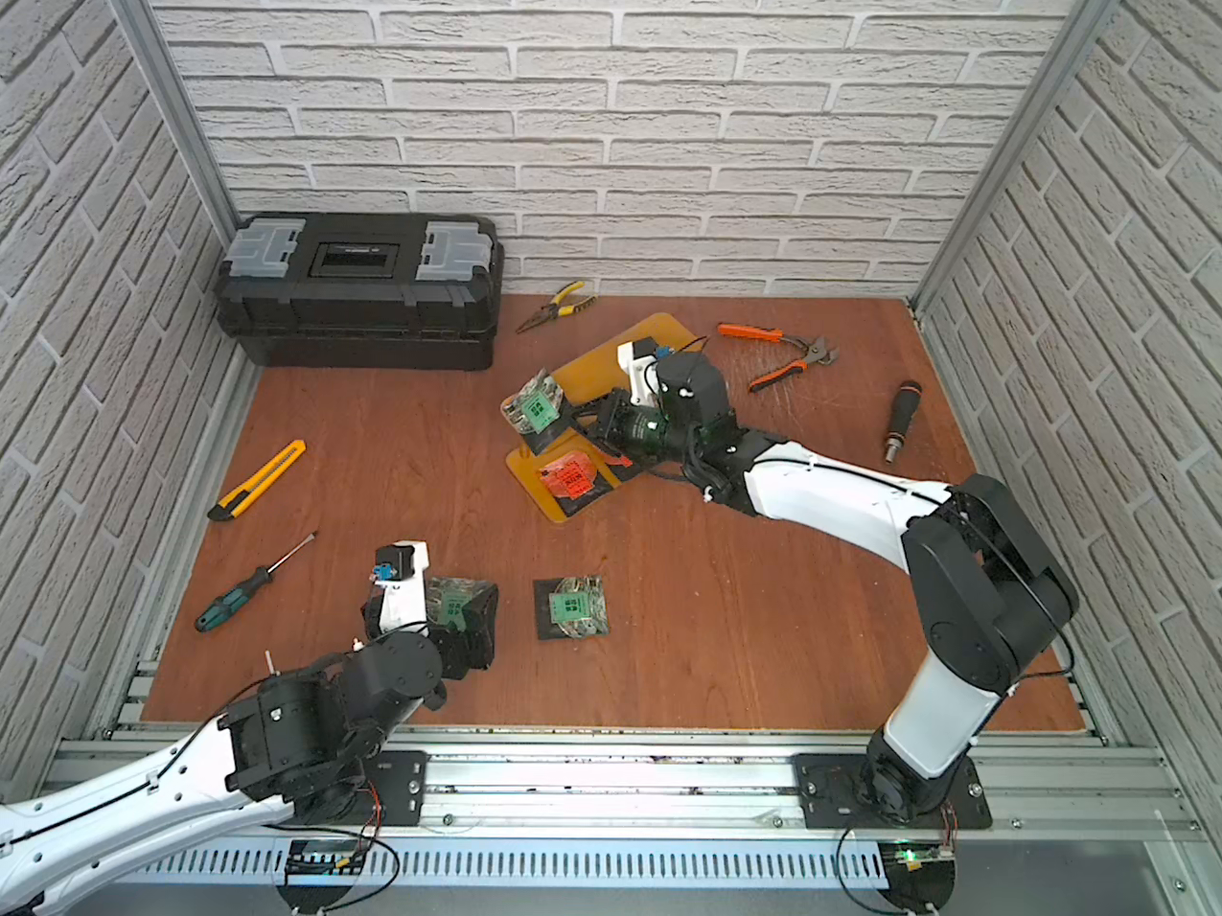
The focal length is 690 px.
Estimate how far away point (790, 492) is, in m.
0.615
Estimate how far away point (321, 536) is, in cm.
94.7
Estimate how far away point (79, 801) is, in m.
0.522
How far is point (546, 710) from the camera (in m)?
0.813
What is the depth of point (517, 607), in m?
0.885
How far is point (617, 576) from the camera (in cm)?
91.8
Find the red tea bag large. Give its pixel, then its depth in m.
(571, 478), 0.988 m
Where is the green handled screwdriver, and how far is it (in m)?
(225, 604), 0.862 m
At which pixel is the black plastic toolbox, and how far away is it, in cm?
(332, 294), 99.7 cm
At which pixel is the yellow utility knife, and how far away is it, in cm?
(231, 505), 95.7 cm
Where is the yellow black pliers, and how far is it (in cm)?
(552, 309), 120.3 cm
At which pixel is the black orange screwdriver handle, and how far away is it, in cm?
(908, 395), 108.0 cm
